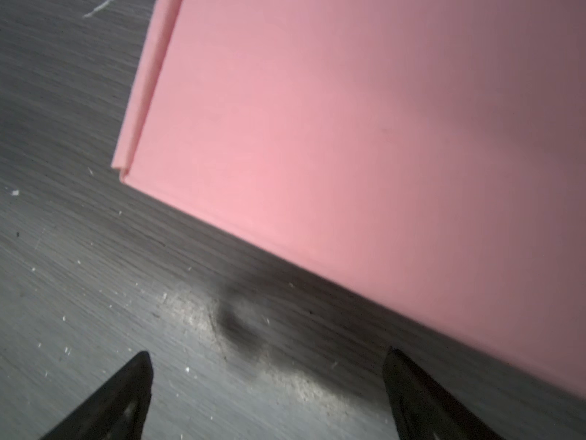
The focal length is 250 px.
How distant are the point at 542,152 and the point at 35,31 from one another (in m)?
0.247

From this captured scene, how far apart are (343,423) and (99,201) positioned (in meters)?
0.161

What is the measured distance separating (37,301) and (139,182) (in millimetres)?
132

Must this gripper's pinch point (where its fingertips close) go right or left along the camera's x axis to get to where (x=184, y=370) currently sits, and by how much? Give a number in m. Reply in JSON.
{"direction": "left", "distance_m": 0.046}

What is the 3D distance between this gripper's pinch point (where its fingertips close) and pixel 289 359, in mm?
22

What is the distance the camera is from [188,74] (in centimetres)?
7.8

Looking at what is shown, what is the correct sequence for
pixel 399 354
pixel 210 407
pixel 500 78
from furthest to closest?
pixel 210 407
pixel 399 354
pixel 500 78

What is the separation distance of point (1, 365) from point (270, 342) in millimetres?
184

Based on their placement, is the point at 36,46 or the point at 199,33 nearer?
the point at 199,33

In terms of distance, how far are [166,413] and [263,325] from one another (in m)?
0.071

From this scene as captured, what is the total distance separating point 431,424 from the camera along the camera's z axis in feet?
0.246

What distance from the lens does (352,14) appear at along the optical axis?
0.073 m

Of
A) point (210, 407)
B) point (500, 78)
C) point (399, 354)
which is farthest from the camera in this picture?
point (210, 407)

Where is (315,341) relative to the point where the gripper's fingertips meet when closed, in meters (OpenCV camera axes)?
(0.020, -0.001, 0.017)

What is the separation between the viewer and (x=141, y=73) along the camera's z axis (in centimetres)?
7.8

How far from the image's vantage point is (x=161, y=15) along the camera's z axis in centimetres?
7.7

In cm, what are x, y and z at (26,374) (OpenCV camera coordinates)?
(-16.7, 9.1, 13.7)

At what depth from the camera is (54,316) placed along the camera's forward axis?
0.134 m

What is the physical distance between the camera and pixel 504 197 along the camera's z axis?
2.69 inches

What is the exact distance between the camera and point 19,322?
13.8cm

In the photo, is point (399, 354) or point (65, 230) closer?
point (399, 354)

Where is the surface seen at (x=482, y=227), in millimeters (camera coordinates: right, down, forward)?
(48, 2, 68)

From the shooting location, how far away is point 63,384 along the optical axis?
132 mm

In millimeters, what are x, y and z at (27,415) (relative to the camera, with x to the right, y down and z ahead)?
(-166, 115, 137)

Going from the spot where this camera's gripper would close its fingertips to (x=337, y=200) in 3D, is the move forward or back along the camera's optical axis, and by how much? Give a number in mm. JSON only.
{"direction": "back", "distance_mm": 21}

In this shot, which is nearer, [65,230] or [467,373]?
[467,373]

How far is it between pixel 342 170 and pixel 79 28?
17.4 centimetres
